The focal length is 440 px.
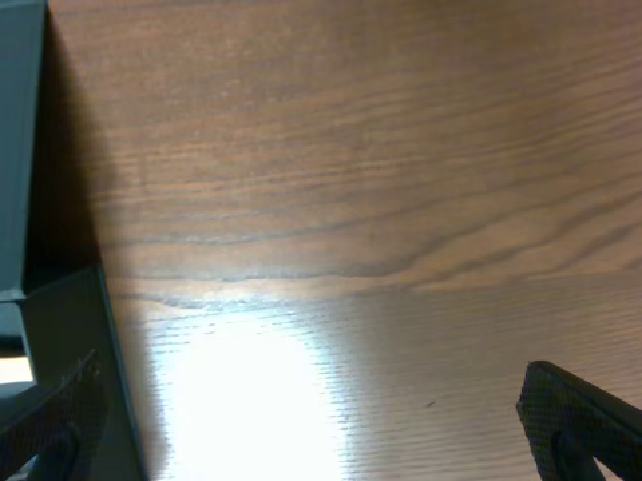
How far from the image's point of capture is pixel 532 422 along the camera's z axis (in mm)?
92

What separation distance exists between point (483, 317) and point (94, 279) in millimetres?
264

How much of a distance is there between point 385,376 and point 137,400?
0.18m

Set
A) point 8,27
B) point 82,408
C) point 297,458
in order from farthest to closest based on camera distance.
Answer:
point 297,458, point 8,27, point 82,408

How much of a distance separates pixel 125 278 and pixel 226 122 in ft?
0.41

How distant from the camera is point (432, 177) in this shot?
0.28m

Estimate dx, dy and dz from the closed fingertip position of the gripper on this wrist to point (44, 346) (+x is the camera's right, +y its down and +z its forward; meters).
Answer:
(-0.143, 0.022, 0.129)

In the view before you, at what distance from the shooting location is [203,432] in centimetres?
31.3

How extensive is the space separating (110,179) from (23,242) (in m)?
0.08

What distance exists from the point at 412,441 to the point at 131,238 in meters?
0.24

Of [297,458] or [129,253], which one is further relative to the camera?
[297,458]

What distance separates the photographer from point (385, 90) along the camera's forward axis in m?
0.27

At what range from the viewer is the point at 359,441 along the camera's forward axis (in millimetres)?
316

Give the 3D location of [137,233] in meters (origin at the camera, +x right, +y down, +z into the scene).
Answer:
(-0.123, -0.005, 0.286)

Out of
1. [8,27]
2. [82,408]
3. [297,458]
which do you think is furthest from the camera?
[297,458]

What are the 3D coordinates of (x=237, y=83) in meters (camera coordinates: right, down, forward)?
(-0.053, -0.099, 0.271)

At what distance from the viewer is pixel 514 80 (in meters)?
0.27

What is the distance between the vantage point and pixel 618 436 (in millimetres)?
69

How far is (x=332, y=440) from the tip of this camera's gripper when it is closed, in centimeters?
24.7

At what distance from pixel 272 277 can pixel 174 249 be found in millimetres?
68

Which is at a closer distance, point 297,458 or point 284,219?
point 284,219

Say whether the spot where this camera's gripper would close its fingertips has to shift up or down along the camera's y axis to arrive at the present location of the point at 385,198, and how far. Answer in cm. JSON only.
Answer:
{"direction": "up", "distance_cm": 6.2}

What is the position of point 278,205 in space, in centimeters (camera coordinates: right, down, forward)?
(-2.8, -2.3, 28.5)

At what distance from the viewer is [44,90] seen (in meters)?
0.27

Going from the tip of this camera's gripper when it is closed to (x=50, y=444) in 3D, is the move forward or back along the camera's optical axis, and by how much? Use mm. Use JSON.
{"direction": "back", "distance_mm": 20}

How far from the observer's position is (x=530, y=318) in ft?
0.99

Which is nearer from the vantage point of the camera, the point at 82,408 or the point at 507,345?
the point at 82,408
